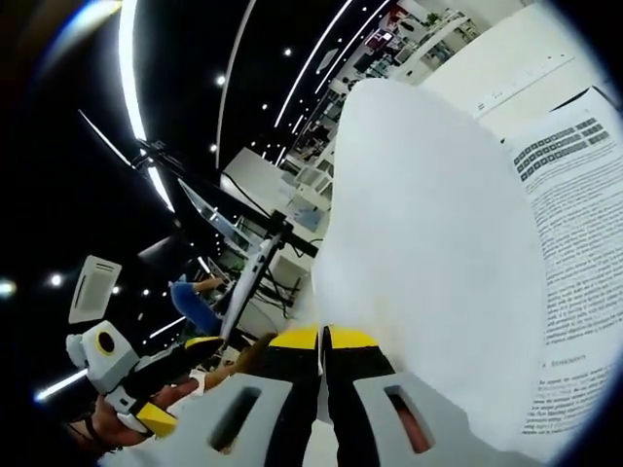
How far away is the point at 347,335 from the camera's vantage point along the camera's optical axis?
9.8 centimetres

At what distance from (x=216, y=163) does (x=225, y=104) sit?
4.848 ft

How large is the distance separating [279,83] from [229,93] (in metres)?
1.505

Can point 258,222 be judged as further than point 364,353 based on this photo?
Yes

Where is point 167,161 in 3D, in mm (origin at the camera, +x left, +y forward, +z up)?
(457, 467, 230)

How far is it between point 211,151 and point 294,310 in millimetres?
4155

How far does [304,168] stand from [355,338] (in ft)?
10.627

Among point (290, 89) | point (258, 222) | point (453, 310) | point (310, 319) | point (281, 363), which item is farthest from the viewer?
point (290, 89)

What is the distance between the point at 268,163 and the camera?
176.73 inches

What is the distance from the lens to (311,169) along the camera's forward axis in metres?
3.098

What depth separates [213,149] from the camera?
344.1cm

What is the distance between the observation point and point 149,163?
46.5 cm

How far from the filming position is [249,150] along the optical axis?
452.7 centimetres

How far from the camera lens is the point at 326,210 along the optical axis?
3.702 m

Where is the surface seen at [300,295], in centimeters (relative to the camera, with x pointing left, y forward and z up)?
(4.5, 48.2, -13.8)

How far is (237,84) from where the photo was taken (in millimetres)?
2667

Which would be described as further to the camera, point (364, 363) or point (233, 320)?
point (233, 320)

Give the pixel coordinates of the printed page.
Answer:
(574, 243)
